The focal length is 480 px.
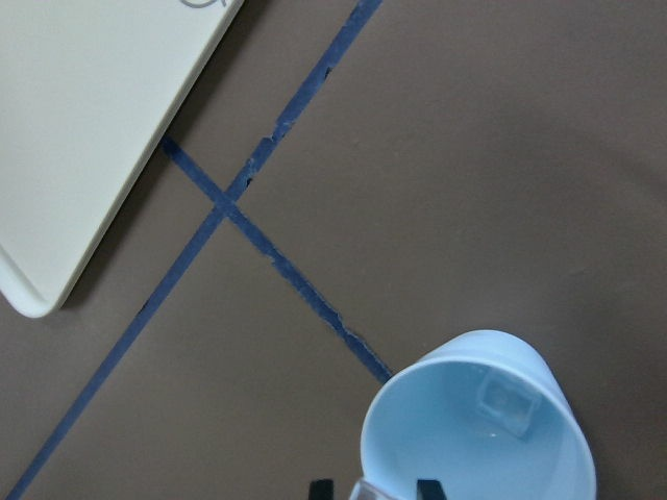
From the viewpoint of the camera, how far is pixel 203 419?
30.8 cm

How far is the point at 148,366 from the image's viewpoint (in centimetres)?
32.2

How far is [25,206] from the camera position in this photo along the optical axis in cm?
35.5

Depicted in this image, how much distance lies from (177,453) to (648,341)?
28.1 cm

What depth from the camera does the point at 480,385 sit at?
0.23 metres

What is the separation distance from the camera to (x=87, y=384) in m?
0.35

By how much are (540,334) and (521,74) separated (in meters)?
0.12

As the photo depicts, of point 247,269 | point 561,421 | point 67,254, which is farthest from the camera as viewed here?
point 67,254

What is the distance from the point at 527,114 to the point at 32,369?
0.38 m

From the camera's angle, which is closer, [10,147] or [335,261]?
[335,261]

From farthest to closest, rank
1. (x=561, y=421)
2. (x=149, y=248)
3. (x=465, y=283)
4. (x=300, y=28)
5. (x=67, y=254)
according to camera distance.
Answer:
1. (x=67, y=254)
2. (x=149, y=248)
3. (x=300, y=28)
4. (x=465, y=283)
5. (x=561, y=421)

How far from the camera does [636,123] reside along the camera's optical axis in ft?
0.67

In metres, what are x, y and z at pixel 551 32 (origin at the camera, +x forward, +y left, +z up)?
(0.215, -0.097, 0.096)

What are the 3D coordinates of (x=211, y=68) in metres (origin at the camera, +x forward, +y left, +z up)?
(0.285, 0.073, 0.107)

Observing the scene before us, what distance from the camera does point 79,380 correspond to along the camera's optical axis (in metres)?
0.35

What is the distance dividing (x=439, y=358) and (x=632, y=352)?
108mm

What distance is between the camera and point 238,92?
0.28 metres

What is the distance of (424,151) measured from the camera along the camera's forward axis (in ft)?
0.79

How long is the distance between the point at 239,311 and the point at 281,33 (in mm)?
161

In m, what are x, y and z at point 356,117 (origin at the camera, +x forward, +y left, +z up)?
(0.253, -0.012, 0.069)

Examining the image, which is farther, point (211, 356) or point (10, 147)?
point (10, 147)

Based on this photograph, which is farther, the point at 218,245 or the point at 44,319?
the point at 44,319

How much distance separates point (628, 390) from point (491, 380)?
59 millimetres
